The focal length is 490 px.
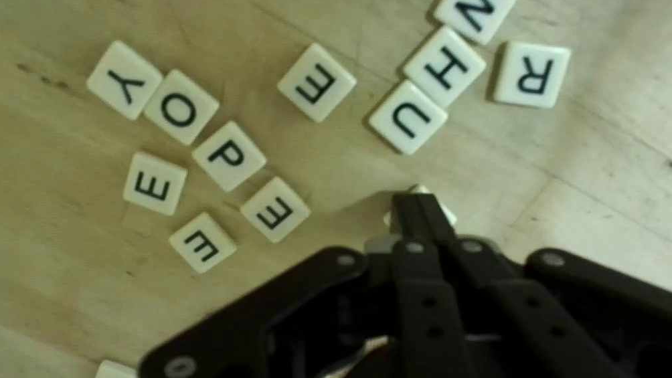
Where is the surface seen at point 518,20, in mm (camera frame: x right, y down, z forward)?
(55, -51, 149)

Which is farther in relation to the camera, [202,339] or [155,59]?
[155,59]

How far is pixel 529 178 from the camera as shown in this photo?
0.17 m

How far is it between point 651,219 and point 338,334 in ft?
0.41

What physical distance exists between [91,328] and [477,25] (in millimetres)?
185

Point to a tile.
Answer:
(448, 213)

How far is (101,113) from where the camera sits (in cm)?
16.4

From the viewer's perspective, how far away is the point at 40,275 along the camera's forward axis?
191mm

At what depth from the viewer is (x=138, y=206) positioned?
17.8 centimetres

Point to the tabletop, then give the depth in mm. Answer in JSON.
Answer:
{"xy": [640, 81], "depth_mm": 156}

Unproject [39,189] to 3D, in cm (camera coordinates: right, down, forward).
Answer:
(-10.7, 0.0, 17.5)

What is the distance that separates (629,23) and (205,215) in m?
0.15

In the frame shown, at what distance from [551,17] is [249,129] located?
101 millimetres

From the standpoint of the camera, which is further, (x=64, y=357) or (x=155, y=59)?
(x=64, y=357)

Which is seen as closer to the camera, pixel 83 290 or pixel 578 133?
pixel 578 133

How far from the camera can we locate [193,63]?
156mm

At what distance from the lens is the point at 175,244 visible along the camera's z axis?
179mm

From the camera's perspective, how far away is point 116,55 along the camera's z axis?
152 millimetres

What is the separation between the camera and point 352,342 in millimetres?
124
